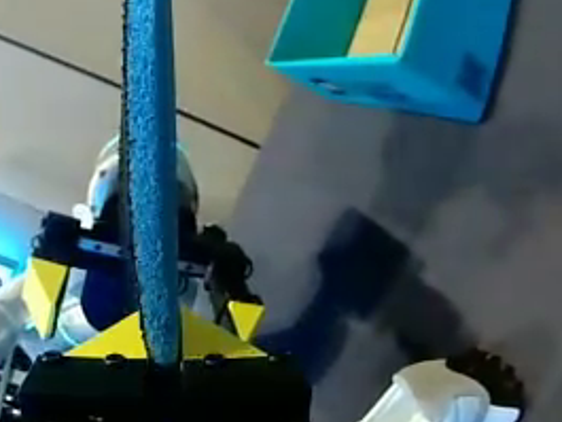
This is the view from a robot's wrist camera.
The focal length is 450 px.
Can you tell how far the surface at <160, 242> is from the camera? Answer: 8.3 centimetres
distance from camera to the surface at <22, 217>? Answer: 184.7 centimetres
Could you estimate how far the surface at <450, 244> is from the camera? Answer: 46.2 centimetres
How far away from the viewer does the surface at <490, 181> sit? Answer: 43.7 centimetres
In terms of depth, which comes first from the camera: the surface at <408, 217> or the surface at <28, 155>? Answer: the surface at <408, 217>
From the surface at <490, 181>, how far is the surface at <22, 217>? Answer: 200.6 centimetres
